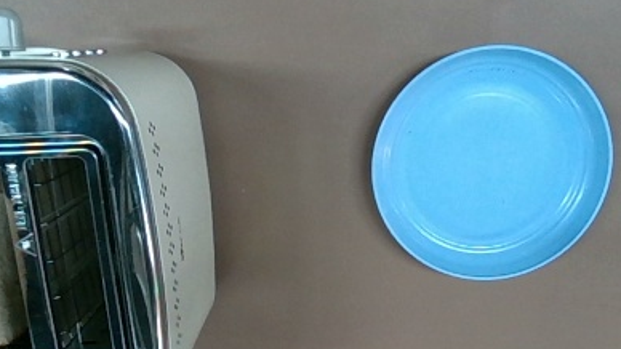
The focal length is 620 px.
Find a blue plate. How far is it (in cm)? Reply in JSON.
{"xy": [493, 146], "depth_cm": 52.6}
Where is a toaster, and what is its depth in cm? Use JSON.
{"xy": [87, 136], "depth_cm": 35.1}
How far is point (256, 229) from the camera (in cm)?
55.9
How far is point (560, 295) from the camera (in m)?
0.571
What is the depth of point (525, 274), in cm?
56.5
